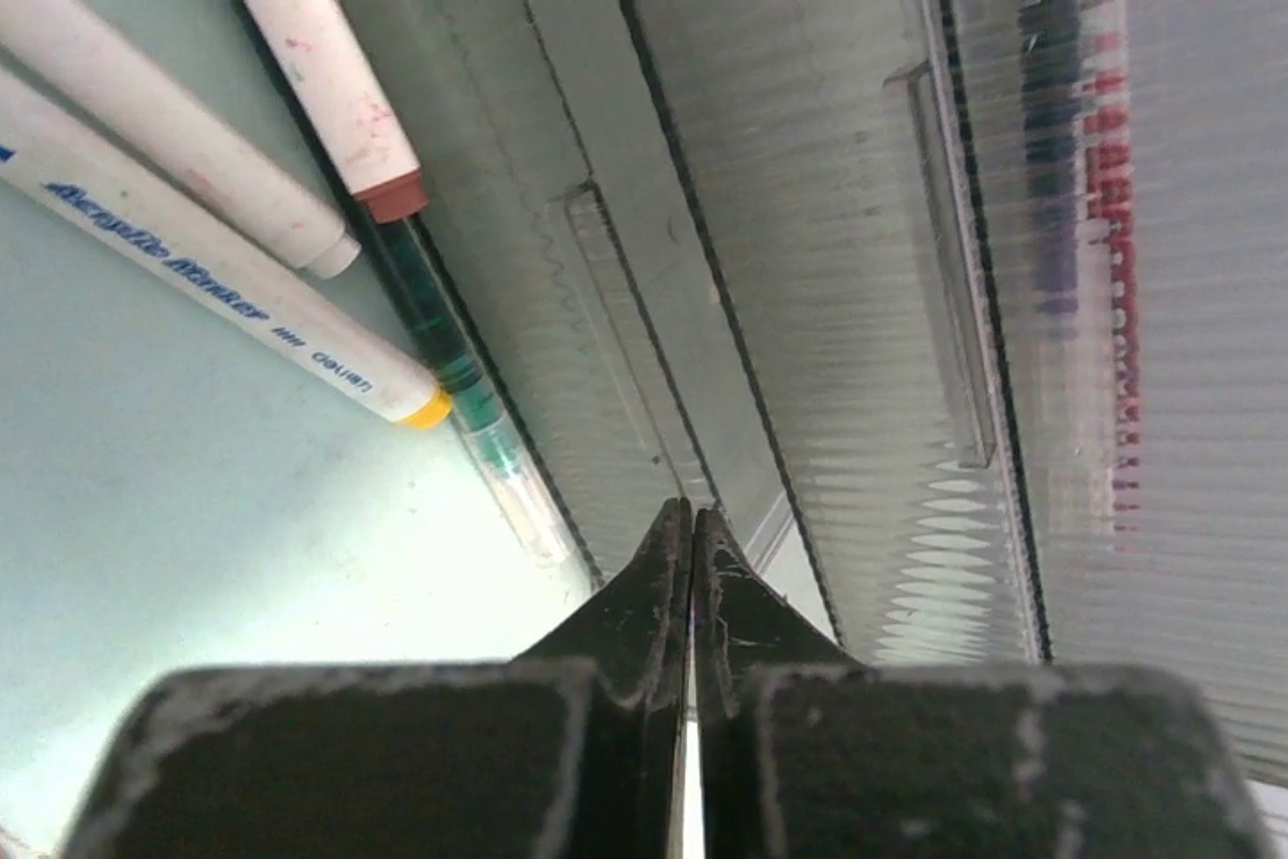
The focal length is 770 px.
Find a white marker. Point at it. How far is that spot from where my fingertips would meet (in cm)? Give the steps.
Where the fingertips would meet: at (695, 524), depth: about 14.9 cm
White marker: at (11, 129), depth: about 10.1 cm
Ahead = object depth - fingertip depth = 10.1 - 14.9 = -4.8 cm
Right of the fingertips: about -9.0 cm
Down from the fingertips: about -5.8 cm
Total distance = sqrt(ahead^2 + right^2 + down^2) = sqrt((-4.8)^2 + (-9.0)^2 + (-5.8)^2) = 11.7 cm
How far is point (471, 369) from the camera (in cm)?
16.0
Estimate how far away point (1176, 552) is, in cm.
14.4
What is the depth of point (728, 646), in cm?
8.1
